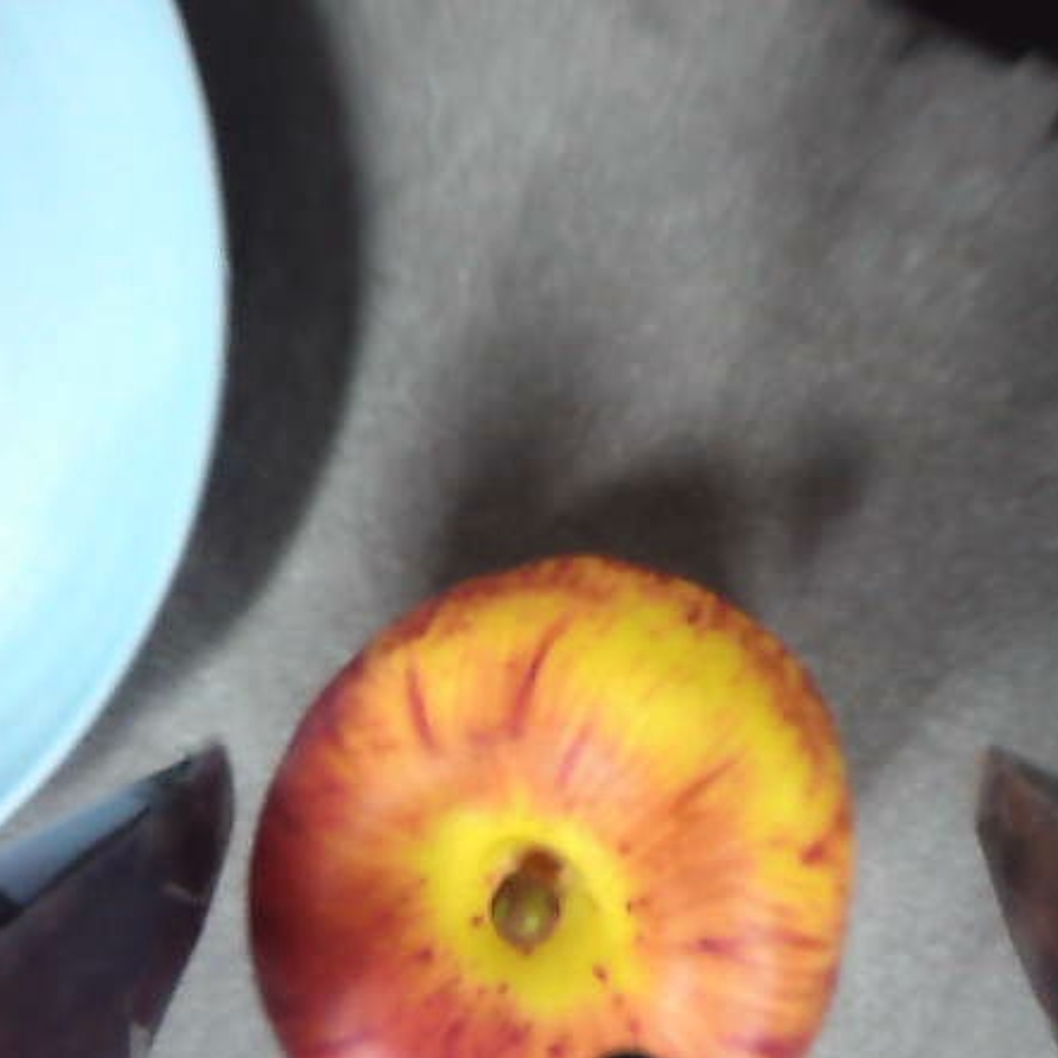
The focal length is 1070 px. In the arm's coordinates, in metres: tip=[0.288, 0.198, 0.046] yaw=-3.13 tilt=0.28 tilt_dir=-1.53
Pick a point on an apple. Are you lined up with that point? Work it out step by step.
Apple: pixel (557, 837)
Where the gripper would land: (610, 777)
Error right in the picture ≈ -0.005 m
Error up in the picture ≈ 0.002 m
Picture right, in the arm's axes = (cos(yaw), sin(yaw)) = (cos(-3.13), sin(-3.13)) = (-1.000, -0.012)
Picture up, in the arm's axes = (-sin(yaw), cos(yaw)) = (0.012, -1.000)
Move = error right * picture right + error up * picture up = -0.005 * (-1.000, -0.012) + 0.002 * (0.012, -1.000) = (0.005, -0.002) m
Goal = tip + move = (0.288, 0.198) + (0.005, -0.002) = (0.293, 0.196) m
Length of the move = sqrt(0.005^2 + (-0.002)^2) = 0.005 m
Lined up (within 0.02 m)? 0.005 < 0.02, so yes
